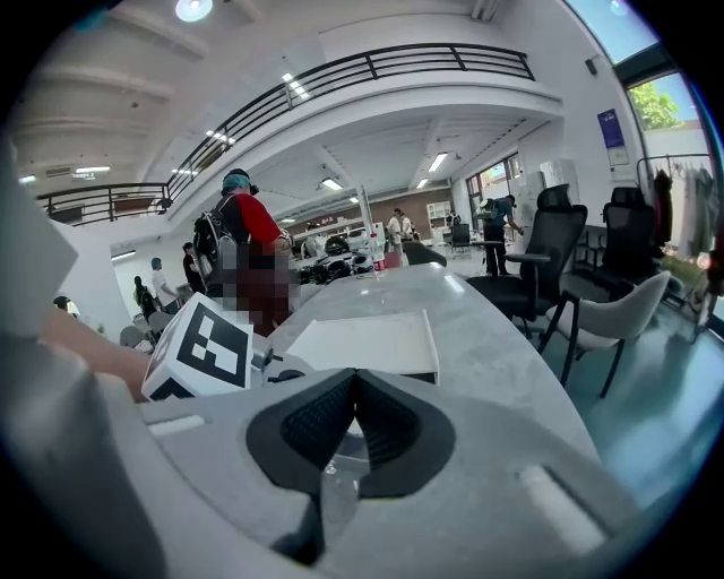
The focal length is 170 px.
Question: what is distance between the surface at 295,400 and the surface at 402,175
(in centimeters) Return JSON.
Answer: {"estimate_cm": 543.4}

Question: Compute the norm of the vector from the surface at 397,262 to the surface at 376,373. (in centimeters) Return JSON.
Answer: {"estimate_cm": 278.0}

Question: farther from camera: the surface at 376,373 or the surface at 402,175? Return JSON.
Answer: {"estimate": "surface at 402,175"}

